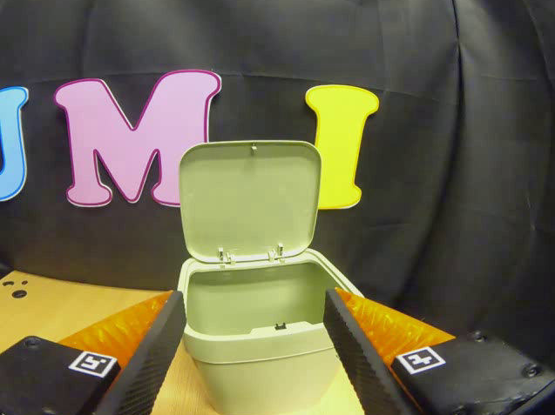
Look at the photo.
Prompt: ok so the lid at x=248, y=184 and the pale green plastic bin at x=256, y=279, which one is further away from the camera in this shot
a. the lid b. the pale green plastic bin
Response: b

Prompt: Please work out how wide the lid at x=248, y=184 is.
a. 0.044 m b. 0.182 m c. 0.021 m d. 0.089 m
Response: b

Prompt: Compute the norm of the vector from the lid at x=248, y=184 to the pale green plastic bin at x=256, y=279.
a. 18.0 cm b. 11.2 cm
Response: a

